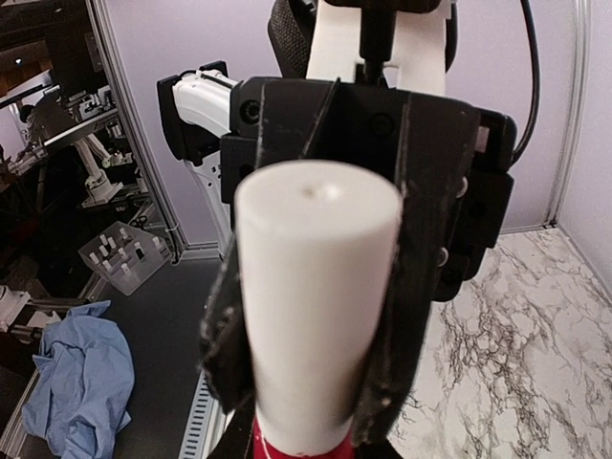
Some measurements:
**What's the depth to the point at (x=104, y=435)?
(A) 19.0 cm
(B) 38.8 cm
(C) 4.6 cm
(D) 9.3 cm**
(B) 38.8 cm

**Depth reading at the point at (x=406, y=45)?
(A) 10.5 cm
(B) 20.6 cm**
(A) 10.5 cm

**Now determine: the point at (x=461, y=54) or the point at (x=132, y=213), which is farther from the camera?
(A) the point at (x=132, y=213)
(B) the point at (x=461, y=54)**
(A) the point at (x=132, y=213)

